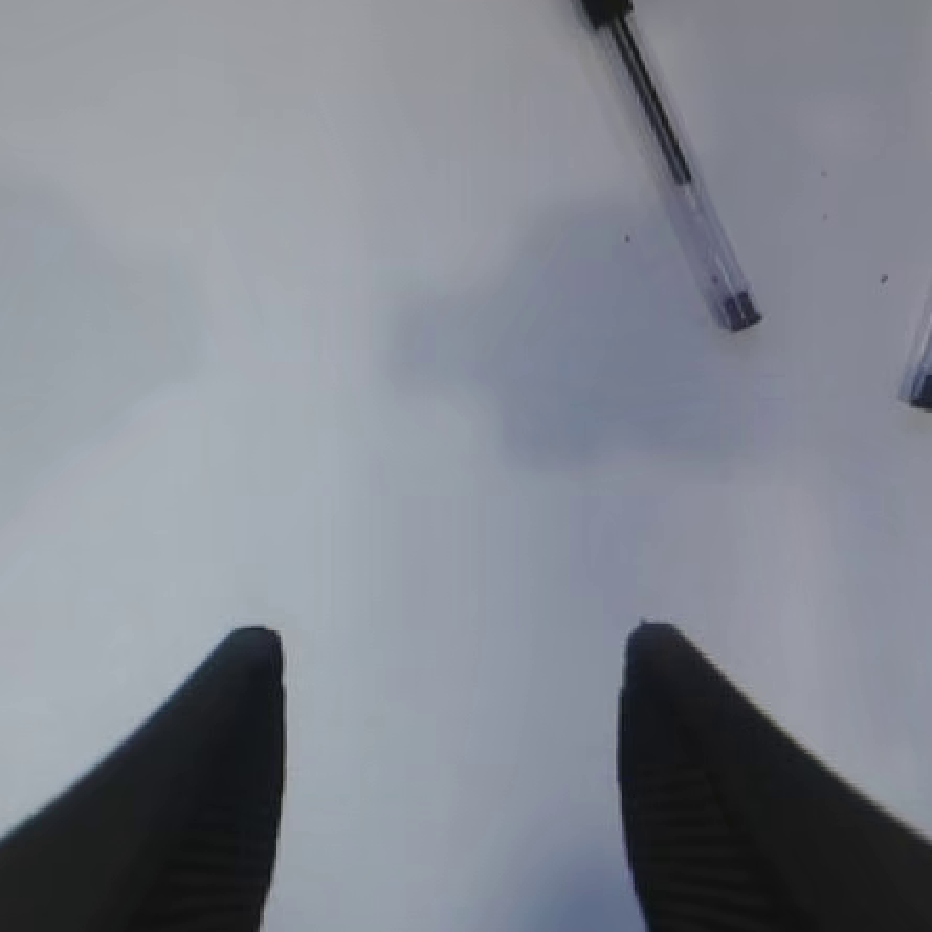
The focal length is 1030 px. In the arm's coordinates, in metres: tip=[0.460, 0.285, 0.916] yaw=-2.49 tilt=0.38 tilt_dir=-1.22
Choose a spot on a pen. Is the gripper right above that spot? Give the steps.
Pen: pixel (725, 296)
Spot straight below the gripper: (380, 552)
Offset right in the picture ≈ 0.089 m
Offset up in the picture ≈ 0.067 m
Picture right, in the arm's axes = (cos(yaw), sin(yaw)) = (cos(-2.49), sin(-2.49)) = (-0.795, -0.606)
Picture up, in the arm's axes = (-sin(yaw), cos(yaw)) = (0.606, -0.795)
Move = offset right × picture right + offset up × picture up = 0.089 × (-0.795, -0.606) + 0.067 × (0.606, -0.795) = (-0.030, -0.107) m
Goal = tip + move = (0.460, 0.285) + (-0.030, -0.107) = (0.430, 0.178) m
Length of the move = √((-0.030)² + (-0.107)²) = 0.111 m
Lined up (within 0.02 m)? 0.111 ≥ 0.02, so no
